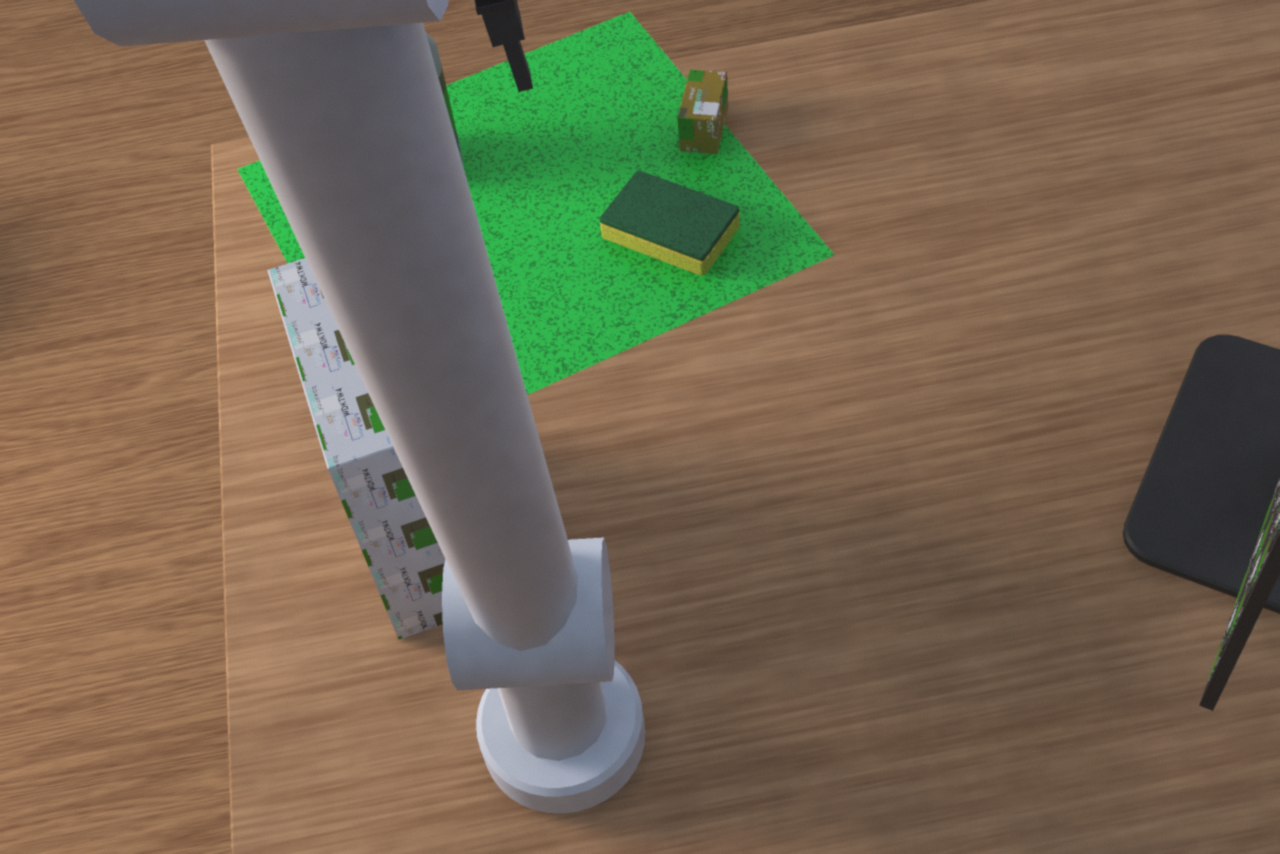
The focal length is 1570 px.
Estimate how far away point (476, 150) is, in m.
1.39
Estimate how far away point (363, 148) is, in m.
0.48
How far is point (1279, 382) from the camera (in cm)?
116.1
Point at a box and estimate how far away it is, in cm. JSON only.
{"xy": [703, 111], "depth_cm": 133.6}
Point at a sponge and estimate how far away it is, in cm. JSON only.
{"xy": [670, 222], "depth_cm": 128.4}
